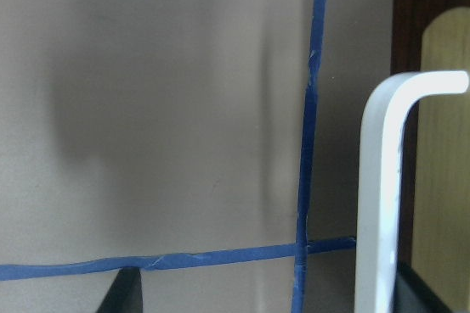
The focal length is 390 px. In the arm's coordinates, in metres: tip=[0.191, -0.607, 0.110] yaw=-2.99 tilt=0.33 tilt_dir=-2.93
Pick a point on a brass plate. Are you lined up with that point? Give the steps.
Brass plate: at (455, 164)
Spot straight below the gripper: (192, 202)
Error right in the picture ≈ 0.070 m
Error up in the picture ≈ 0.044 m
Picture right, in the arm's axes = (cos(yaw), sin(yaw)) = (cos(-2.99), sin(-2.99)) = (-0.989, -0.151)
Picture up, in the arm's axes = (-sin(yaw), cos(yaw)) = (0.151, -0.989)
Move = error right * picture right + error up * picture up = 0.070 * (-0.989, -0.151) + 0.044 * (0.151, -0.989) = (-0.063, -0.054) m
Target = tip + move = (0.191, -0.607) + (-0.063, -0.054) = (0.128, -0.661) m
Distance to move = sqrt((-0.063)^2 + (-0.054)^2) = 0.083 m
Lined up (within 0.02 m)? 0.083 >= 0.02, so no
